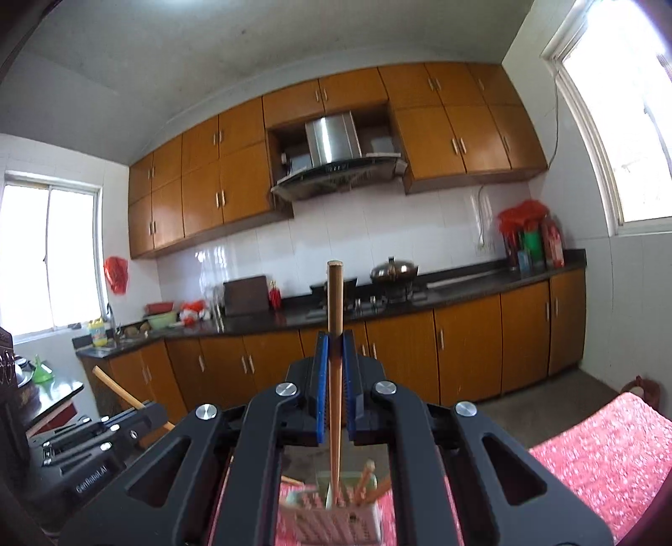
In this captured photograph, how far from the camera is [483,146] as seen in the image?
56.26 inches

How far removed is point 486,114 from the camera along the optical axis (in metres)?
1.40

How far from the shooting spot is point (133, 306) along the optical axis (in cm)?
194.0

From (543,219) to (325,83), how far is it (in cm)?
192.7

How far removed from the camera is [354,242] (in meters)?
1.99

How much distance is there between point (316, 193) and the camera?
192.3 cm

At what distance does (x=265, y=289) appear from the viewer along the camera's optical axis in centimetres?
207.0

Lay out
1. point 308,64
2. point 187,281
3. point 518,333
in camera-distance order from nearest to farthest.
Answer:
1. point 518,333
2. point 308,64
3. point 187,281

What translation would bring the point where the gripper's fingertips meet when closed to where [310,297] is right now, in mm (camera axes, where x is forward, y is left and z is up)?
(1932, 203, -155)

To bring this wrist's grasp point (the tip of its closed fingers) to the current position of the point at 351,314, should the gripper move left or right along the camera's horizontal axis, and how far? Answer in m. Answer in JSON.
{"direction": "right", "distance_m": 0.091}

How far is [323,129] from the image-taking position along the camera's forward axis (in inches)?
65.31

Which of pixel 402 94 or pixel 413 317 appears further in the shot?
pixel 402 94

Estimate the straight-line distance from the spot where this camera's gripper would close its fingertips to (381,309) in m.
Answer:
1.34

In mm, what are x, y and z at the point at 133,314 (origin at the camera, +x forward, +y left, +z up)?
(1928, 1950, -403)

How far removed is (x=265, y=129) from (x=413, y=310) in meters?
1.62

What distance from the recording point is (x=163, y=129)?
6.213 feet

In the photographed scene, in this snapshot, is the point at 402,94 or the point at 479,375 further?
the point at 402,94

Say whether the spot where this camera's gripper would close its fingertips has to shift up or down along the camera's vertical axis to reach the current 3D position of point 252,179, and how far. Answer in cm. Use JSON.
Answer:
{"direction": "up", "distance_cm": 70.5}

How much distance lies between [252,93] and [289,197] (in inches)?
39.99

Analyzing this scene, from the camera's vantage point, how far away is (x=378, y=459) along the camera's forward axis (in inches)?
44.84

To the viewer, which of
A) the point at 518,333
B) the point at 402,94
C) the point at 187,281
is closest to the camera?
the point at 518,333

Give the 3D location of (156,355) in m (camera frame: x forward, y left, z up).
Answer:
(1.556, 1.365, -0.627)

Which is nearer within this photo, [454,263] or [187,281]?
[454,263]

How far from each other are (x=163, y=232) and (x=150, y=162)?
0.79 metres

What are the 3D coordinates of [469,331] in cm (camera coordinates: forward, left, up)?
(131.9, -76.8, -33.4)

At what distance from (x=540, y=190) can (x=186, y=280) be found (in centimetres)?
333.6

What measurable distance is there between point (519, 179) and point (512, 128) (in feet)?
1.54
